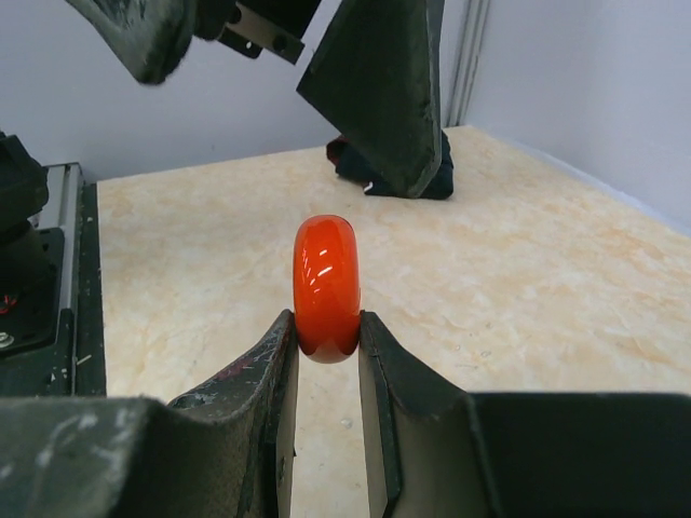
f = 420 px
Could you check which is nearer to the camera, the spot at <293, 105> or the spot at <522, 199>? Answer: The spot at <522, 199> is nearer the lens.
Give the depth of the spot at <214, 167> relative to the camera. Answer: Close to 68 cm.
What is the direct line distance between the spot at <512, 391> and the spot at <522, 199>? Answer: Roughly 36 cm.
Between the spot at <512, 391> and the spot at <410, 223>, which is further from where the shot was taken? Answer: That's the spot at <410, 223>.
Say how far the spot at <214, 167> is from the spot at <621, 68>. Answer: 63 cm or so.
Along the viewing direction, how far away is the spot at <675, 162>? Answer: 57 cm, roughly.
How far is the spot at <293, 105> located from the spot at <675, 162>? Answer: Around 59 cm.
